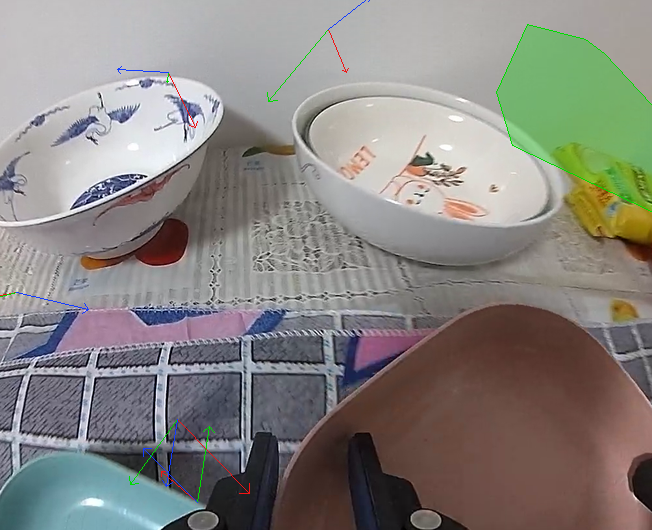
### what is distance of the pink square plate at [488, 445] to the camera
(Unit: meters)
0.133 m

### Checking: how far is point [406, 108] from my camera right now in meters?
0.332 m

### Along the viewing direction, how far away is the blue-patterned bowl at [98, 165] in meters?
0.290 m

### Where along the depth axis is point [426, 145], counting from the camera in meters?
0.341 m

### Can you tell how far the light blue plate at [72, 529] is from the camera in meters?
0.125 m

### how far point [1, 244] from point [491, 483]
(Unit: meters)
0.381 m

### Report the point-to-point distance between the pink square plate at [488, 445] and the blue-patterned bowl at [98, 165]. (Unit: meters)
0.334 m

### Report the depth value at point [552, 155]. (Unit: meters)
0.369 m

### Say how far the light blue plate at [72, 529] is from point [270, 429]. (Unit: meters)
0.112 m

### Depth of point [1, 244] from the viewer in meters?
0.260 m

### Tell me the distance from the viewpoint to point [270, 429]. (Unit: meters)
0.180 m

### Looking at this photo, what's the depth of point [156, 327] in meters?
0.206 m

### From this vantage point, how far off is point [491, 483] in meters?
0.125 m

